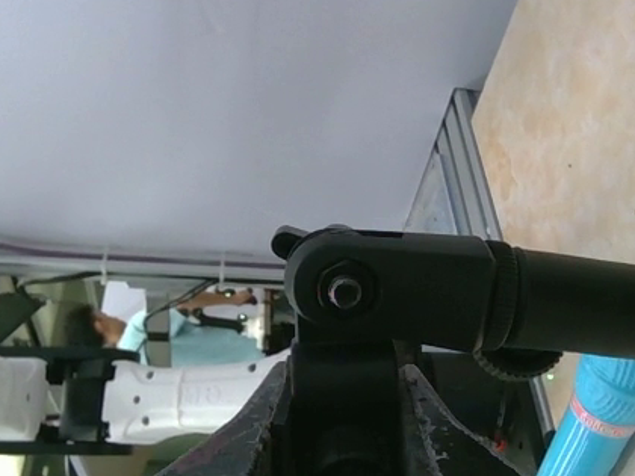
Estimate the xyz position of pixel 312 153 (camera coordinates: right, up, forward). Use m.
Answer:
(-0.004, 0.089, 0.710)

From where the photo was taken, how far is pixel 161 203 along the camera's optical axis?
29.94 inches

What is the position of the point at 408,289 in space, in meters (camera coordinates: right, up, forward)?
(0.020, -0.011, 0.139)

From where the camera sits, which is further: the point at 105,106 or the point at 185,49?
the point at 105,106

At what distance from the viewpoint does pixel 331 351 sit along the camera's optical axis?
13.6 cm

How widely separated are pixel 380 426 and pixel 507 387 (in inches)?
14.19

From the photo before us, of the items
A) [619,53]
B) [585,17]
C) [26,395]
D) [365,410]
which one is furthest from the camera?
[26,395]

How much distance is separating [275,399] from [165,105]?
1.901 feet

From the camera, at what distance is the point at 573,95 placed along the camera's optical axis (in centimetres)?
41.8

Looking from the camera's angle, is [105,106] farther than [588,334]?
Yes

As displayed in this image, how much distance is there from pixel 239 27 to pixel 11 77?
0.709 ft

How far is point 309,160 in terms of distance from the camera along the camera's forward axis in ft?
2.35

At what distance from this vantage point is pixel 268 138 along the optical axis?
2.275 ft

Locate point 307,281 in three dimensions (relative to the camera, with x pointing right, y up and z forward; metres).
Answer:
(-0.002, -0.009, 0.138)

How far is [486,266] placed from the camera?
14.0 cm

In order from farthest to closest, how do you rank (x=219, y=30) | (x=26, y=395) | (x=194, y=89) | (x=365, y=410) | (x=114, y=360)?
(x=194, y=89) > (x=219, y=30) > (x=114, y=360) > (x=26, y=395) > (x=365, y=410)

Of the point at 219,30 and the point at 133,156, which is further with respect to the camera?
the point at 133,156

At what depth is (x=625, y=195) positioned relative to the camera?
0.35 meters

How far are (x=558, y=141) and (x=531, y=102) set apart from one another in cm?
5.9

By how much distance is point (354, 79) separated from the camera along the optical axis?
640 millimetres

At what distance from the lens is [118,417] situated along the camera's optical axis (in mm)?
529

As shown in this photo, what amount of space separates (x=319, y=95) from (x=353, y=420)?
1.820 ft

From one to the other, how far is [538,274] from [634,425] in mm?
203
